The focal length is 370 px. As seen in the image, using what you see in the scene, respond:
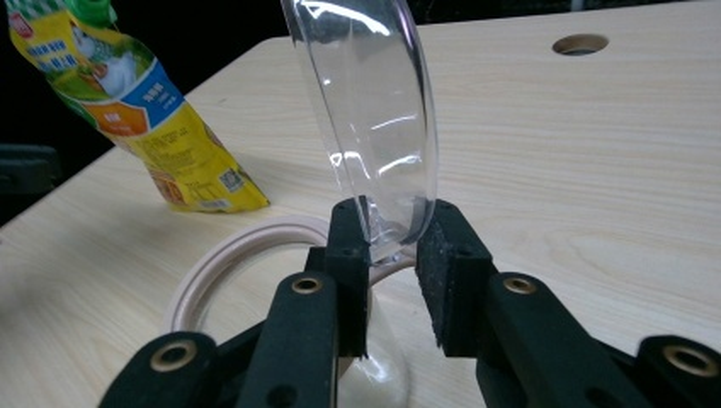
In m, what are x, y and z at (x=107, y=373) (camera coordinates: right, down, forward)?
(-0.169, 0.113, 0.247)

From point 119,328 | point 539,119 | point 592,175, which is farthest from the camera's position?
point 539,119

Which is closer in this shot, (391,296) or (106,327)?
(391,296)

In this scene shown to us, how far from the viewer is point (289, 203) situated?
0.322 metres

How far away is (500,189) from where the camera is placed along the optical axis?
0.865 ft

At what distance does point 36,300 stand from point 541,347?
42.0cm

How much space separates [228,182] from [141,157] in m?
0.069

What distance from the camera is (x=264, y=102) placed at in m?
0.490

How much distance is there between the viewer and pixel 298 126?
16.43 inches

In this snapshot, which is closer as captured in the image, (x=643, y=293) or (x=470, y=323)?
(x=470, y=323)

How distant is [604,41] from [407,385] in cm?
38.4

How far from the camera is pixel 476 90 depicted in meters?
0.366

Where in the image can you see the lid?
(374, 119)

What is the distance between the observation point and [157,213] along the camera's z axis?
37.2cm

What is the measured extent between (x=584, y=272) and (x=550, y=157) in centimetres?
10.3

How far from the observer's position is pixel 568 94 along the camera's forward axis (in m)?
0.320

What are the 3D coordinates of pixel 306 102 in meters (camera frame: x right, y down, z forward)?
(-0.064, -0.126, 0.454)

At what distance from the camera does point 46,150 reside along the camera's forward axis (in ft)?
0.894
